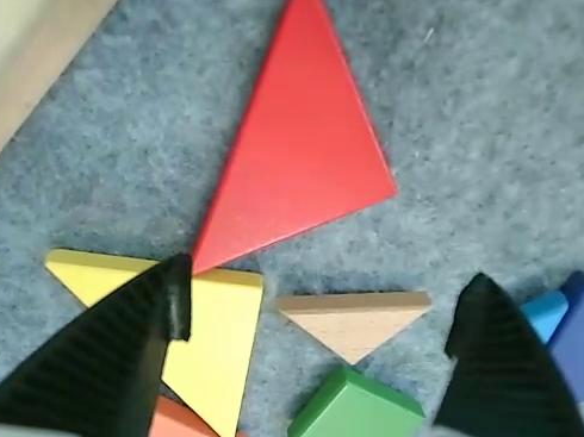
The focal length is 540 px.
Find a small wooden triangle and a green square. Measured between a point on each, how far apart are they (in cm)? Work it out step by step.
Small wooden triangle: pixel (355, 317), depth ≈ 17.1 cm
Green square: pixel (352, 413), depth ≈ 18.8 cm
Difference across the image ≈ 3.8 cm
Depth difference = 18.8 − 17.1 = 1.7 cm
Total distance = √(difference across the image² + depth difference²) = √(3.8² + 1.7²) = 4.2 cm
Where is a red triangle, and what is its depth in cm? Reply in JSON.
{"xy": [302, 139], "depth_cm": 15.0}
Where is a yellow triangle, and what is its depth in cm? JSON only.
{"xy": [206, 331], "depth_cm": 17.5}
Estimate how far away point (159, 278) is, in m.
0.11
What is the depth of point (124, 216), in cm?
16.8
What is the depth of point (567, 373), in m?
0.18
